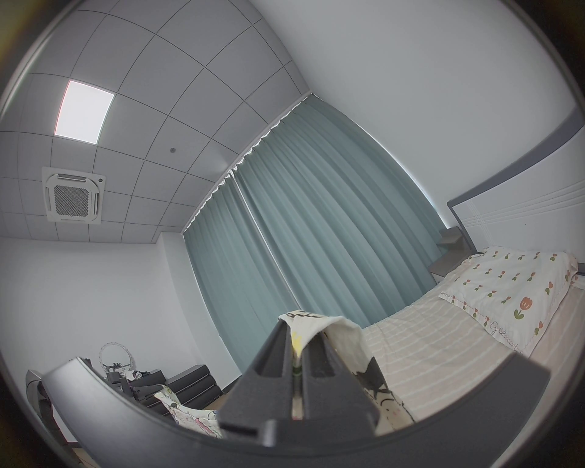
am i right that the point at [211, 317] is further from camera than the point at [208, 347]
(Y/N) Y
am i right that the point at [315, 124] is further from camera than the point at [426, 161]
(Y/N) Y
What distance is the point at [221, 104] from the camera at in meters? 1.34 m
